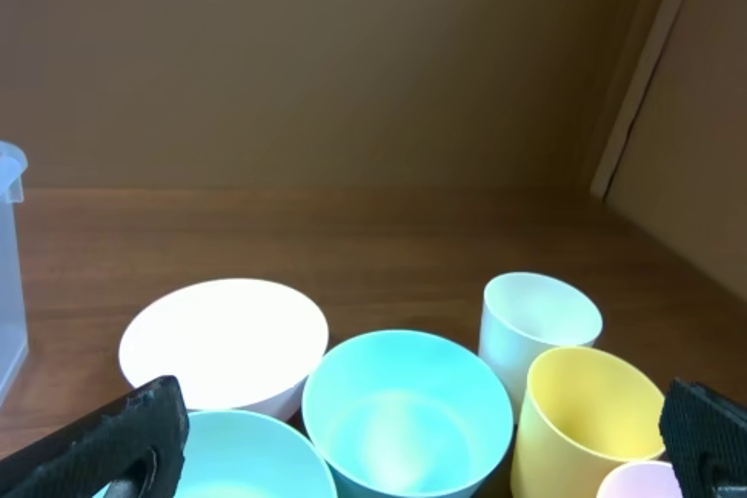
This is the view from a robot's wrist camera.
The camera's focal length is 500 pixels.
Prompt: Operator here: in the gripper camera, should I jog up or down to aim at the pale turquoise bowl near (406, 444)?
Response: Down.

